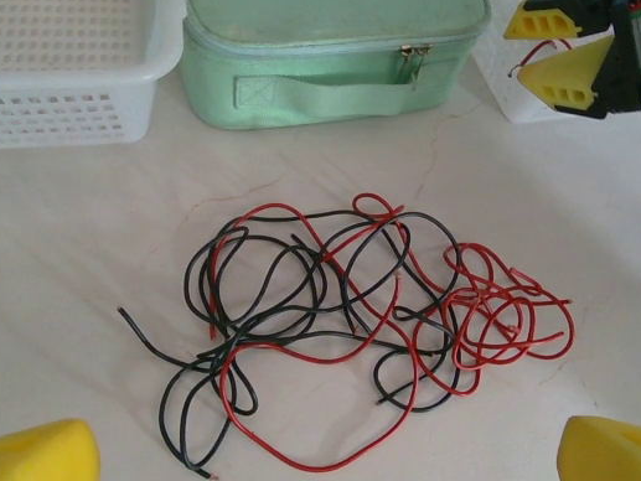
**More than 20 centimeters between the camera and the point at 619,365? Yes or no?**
Yes.

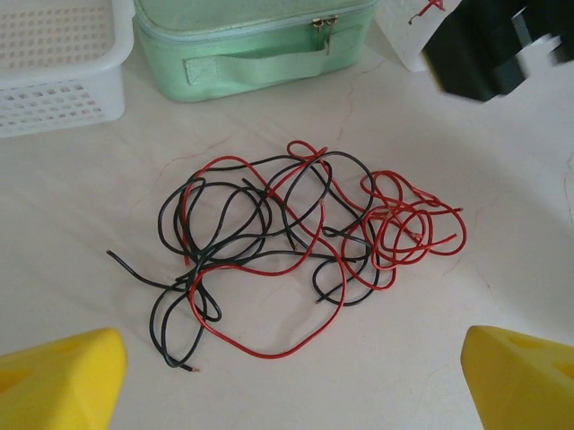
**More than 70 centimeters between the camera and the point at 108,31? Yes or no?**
No.

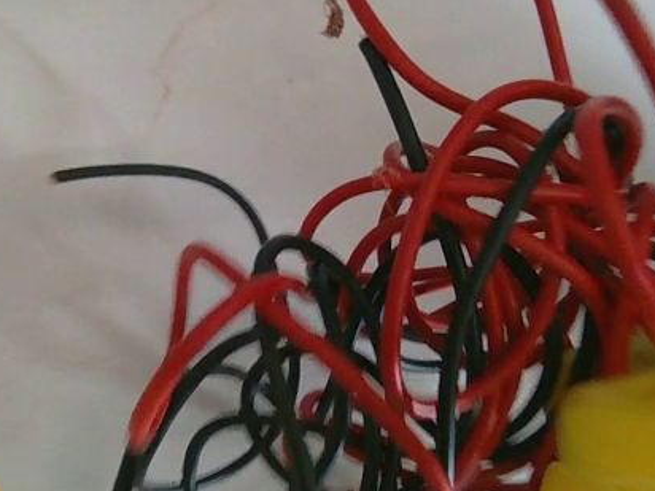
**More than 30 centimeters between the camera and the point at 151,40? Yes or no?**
No.

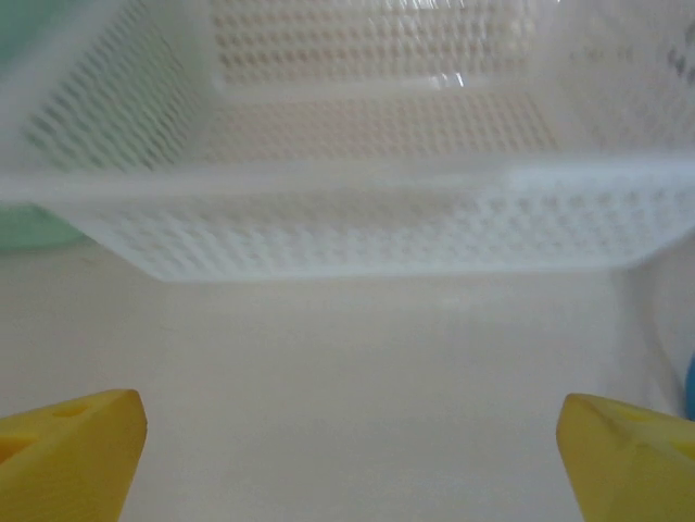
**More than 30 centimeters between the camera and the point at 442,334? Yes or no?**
No.

